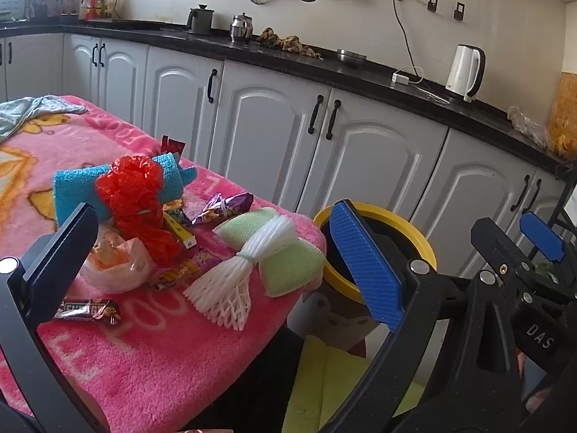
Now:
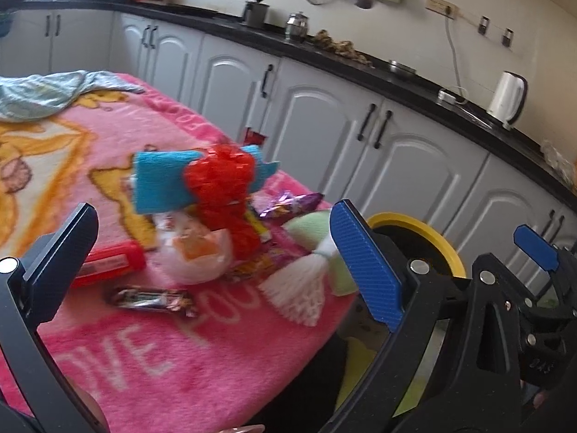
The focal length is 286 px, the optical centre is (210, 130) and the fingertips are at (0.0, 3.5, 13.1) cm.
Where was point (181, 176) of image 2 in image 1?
[95, 190]
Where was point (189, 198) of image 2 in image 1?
[106, 210]
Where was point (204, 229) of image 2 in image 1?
[120, 239]
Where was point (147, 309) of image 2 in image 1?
[74, 319]
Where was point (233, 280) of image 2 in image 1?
[158, 288]
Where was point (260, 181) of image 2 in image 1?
[175, 187]
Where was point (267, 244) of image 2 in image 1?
[193, 250]
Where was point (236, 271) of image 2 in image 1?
[160, 278]
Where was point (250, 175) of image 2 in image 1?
[157, 183]
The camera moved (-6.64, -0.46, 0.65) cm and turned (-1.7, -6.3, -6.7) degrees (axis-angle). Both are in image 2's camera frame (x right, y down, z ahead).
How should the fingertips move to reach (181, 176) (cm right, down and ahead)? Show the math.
In image 1: (95, 190)
Lens distortion: too large to triangulate
Depth by eye ~ 28.8 cm
Right of the camera = (x - centre x) * depth / focal length = (181 - 210) * 28.8 / 286 = -2.9 cm
Down from the camera = (y - centre y) * depth / focal length = (176 - 130) * 28.8 / 286 = 4.6 cm
Offset = (right, down, depth) - fingertips = (-2.9, 4.6, 28.8) - (0.0, 3.5, 13.1) = (-2.9, 1.1, 15.7) cm
Would closing now pinch that exact spot? no
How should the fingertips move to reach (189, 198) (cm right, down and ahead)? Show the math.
In image 1: (106, 210)
Lens distortion: too large to triangulate
Depth by eye ~ 29.4 cm
Right of the camera ~ -2.1 cm
Down from the camera ~ 7.2 cm
Offset = (right, down, depth) - fingertips = (-2.1, 7.2, 29.4) - (0.0, 3.5, 13.1) = (-2.1, 3.7, 16.3) cm
Would closing now pinch that exact spot? no
